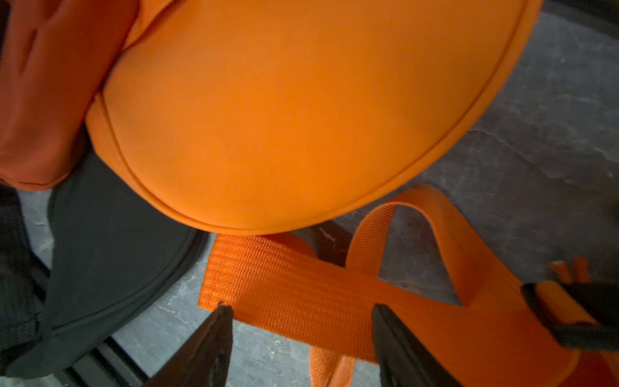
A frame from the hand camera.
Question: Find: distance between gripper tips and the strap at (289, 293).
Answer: Distance is 11 mm.

